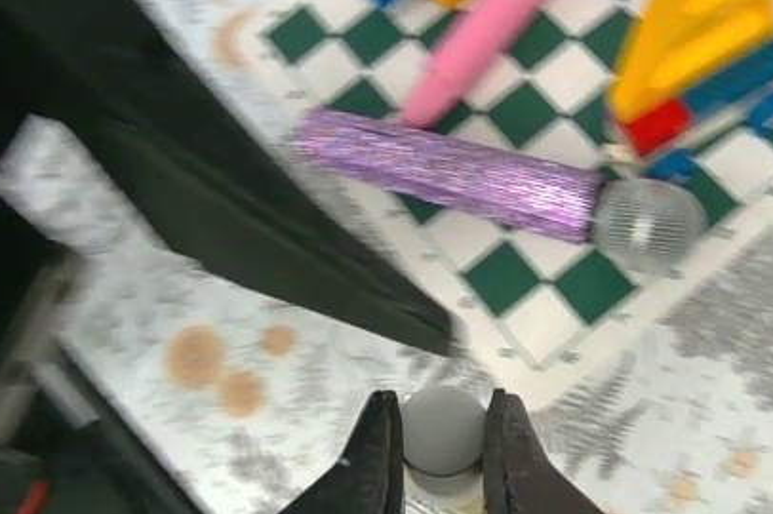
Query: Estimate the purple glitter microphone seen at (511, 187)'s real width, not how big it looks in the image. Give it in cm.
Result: I'd put it at 3.7 cm.
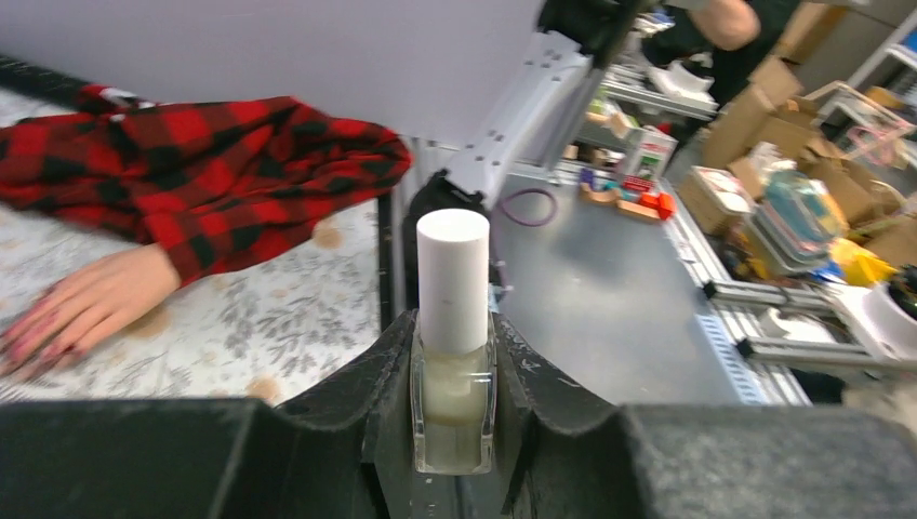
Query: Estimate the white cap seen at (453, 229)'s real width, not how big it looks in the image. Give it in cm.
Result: I'd put it at 1.5 cm.
